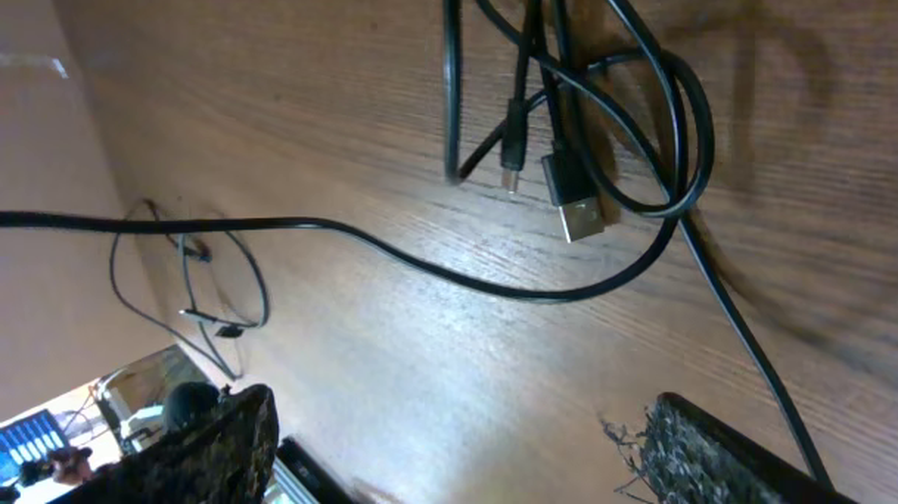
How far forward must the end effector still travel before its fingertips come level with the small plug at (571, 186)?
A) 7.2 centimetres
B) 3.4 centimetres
A
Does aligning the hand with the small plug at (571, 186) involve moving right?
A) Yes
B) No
A
